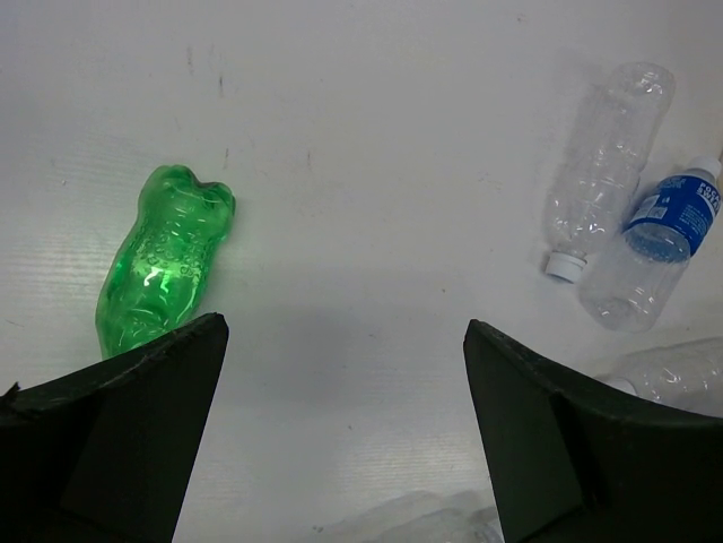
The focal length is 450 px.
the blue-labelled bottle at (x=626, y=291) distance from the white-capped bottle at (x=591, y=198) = 10.6cm
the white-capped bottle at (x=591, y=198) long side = 20.8cm
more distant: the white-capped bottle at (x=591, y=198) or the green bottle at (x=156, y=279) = the white-capped bottle
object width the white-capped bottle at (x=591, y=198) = 6.8cm
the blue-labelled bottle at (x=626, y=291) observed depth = 45.9cm
